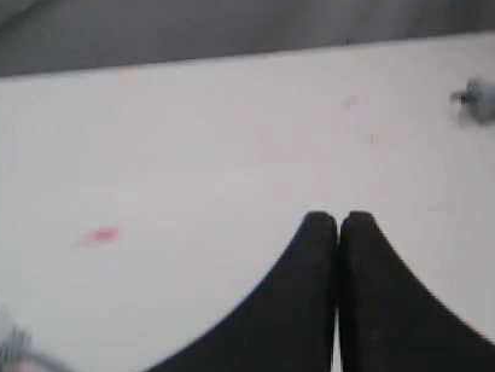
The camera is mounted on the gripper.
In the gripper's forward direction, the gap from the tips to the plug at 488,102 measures 0.391 metres.
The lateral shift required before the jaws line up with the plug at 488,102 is 0.142 metres to the right.
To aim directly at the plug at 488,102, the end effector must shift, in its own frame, down.
